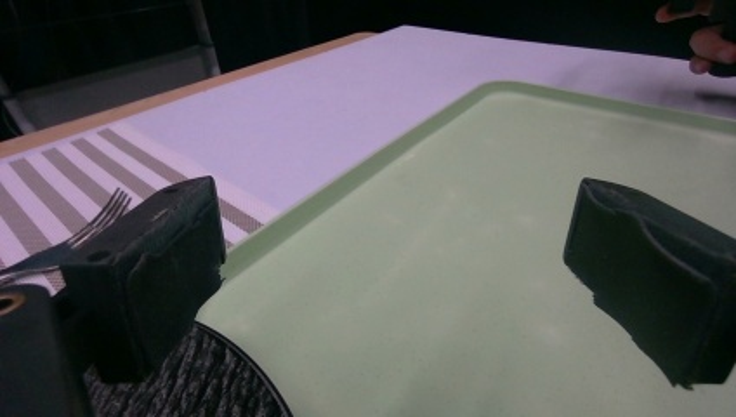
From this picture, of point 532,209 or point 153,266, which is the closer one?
point 153,266

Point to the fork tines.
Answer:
[99,218]

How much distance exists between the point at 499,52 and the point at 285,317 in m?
0.49

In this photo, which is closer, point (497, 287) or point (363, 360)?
point (363, 360)

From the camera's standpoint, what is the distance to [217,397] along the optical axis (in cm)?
12.8

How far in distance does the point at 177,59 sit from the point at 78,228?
1472 mm

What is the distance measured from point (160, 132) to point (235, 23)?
4.369ft

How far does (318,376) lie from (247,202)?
0.452 ft

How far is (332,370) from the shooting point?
0.15m

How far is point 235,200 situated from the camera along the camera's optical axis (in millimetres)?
254

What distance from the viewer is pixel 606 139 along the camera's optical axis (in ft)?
0.99

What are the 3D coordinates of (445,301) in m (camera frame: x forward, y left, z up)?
(0.177, -0.036, -0.043)

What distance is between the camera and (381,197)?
24.6 cm

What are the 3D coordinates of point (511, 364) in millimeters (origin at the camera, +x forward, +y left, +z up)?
(151, -57, -62)

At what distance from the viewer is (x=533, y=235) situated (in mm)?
212

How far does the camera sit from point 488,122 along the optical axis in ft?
1.09

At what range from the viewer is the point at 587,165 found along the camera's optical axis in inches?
10.63

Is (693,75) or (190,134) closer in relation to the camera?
(190,134)
